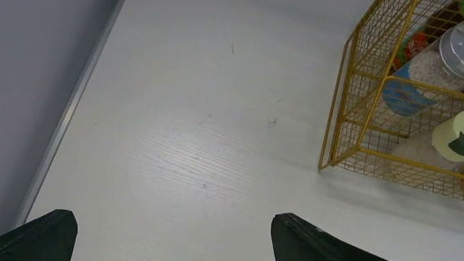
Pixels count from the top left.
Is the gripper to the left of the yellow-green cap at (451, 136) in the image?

yes

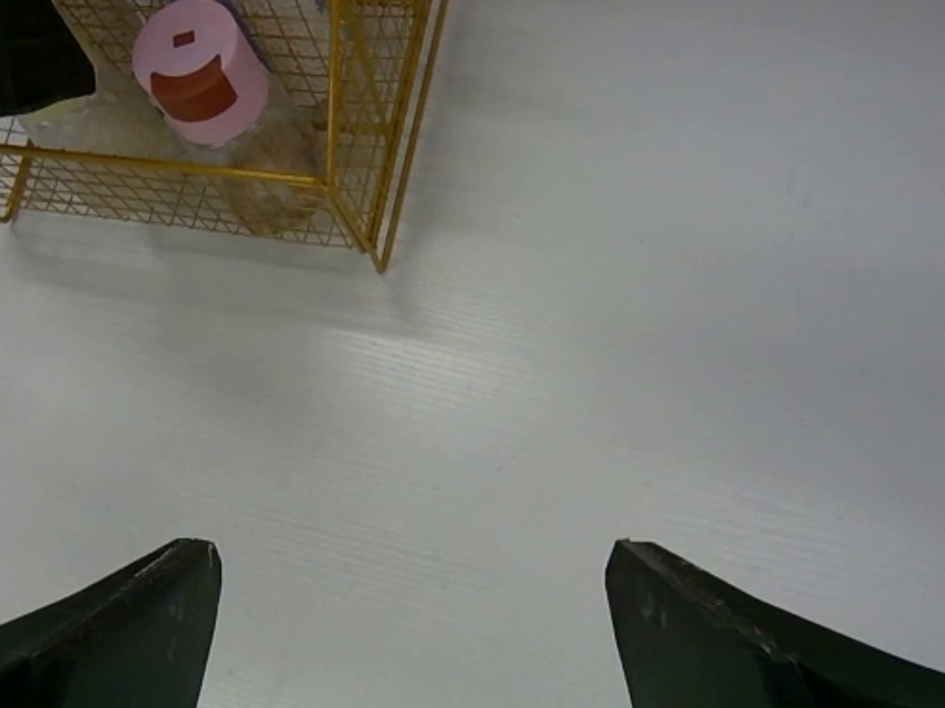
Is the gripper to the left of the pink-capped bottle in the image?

no

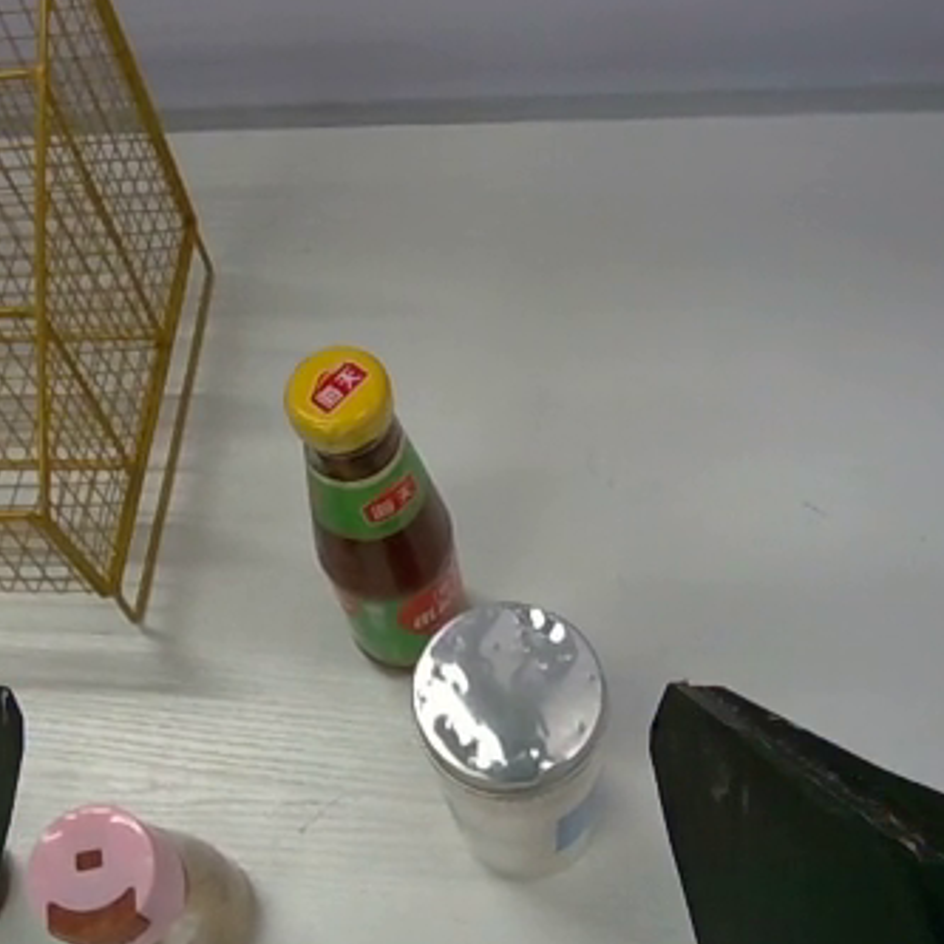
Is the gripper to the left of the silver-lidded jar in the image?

yes

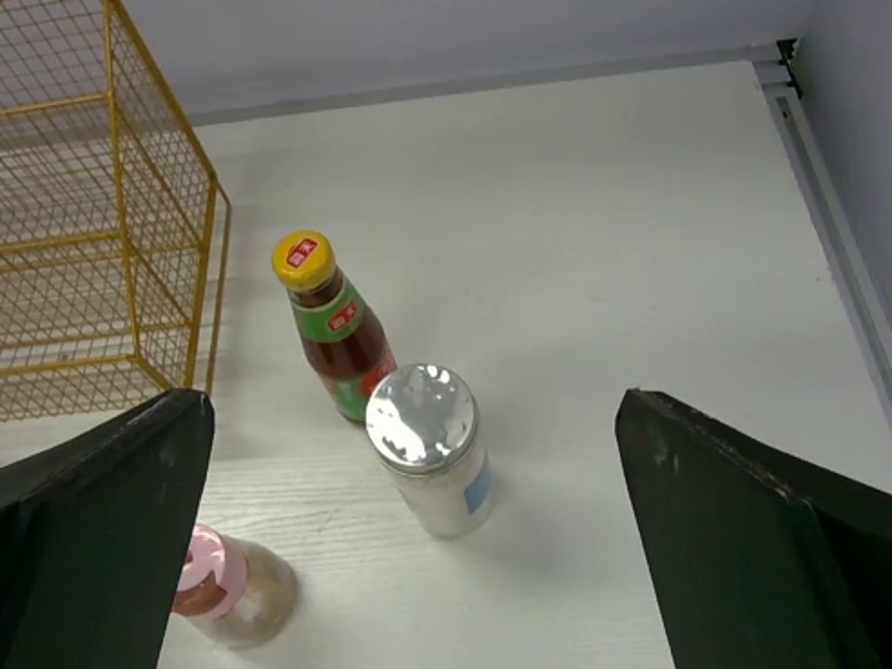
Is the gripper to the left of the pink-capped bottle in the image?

no

